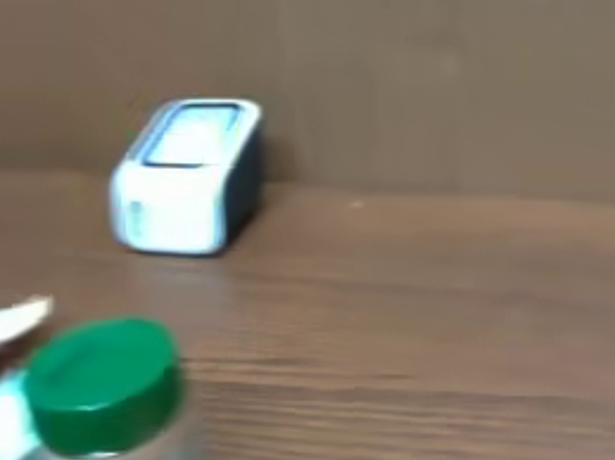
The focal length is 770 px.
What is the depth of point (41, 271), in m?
0.595
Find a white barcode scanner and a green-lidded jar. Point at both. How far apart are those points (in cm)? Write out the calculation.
White barcode scanner: at (188, 181), depth ~ 57.2 cm
Green-lidded jar: at (108, 397), depth ~ 30.0 cm
Difference across the image ~ 9.8 cm
Depth difference = 57.2 - 30.0 = 27.2 cm
Distance = sqrt(difference across the image**2 + depth difference**2) = sqrt(9.8**2 + 27.2**2) = 28.9 cm
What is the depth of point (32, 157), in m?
0.821
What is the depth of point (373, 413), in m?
0.405
